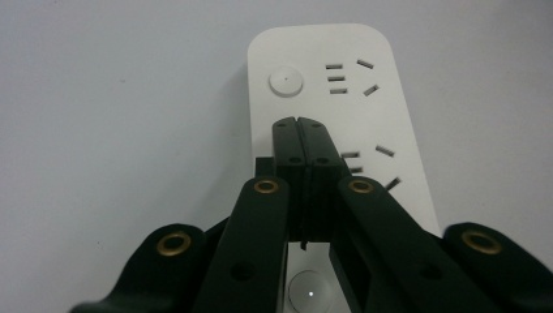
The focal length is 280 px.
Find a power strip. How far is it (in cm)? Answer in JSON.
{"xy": [324, 77], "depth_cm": 12.8}
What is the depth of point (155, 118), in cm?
15.3
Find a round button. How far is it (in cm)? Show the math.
Location: (284, 78)
Edge pixels: (269, 82), (301, 82)
Size in pixels = 301 - 269 = 32 px
True size ≈ 1.4 cm
Depth = focal length * true size / size in pixels = 280 * 1.4 / 32 = 12.2 cm
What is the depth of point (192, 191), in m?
0.139
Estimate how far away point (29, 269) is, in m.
0.127
